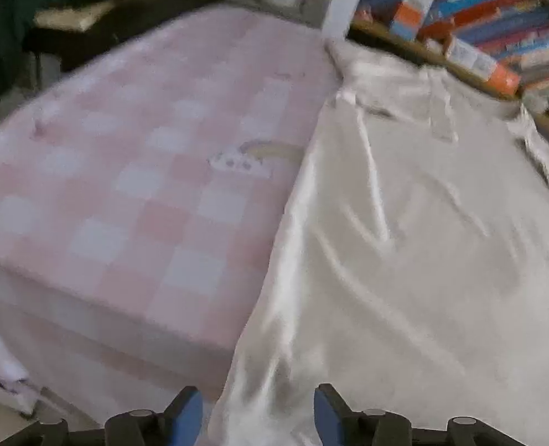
Q1. What's the camera depth reading for point (496,170)?
A1. 41.2cm

Q2. When you look at this picture and think about how far things are from the camera, which would you say is nearer, point (543,392) or point (386,172)?
A2. point (543,392)

Q3. What depth would a depth sensor at the camera report for point (241,63)?
A3. 40.8cm

Q4. How far off is point (167,154) from whoever took this picture?
A4. 25.8cm

Q5. What's the distance to point (544,285) from the camera position?
A5. 27.8cm

Q6. What distance is there between point (543,392) and point (544,285)?
A6. 11.2cm

Q7. distance from camera to point (188,9)?
A7. 50.7cm

